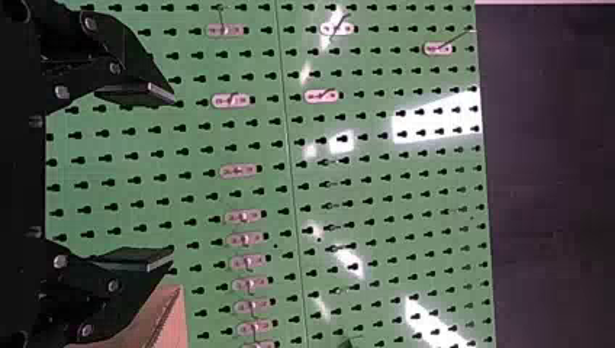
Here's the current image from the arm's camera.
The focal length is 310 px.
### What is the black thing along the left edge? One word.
Gripper

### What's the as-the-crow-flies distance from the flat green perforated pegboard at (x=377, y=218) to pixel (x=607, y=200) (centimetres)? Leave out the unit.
191

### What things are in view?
A green perforated board with small pinkish hook plates on it, black gripper fingers, a brown object at the bottom and a dark surface on the right.

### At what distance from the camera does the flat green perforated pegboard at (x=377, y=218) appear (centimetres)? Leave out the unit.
73

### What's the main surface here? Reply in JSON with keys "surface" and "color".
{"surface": "perforated pegboard", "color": "green"}

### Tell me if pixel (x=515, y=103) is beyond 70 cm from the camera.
Yes.

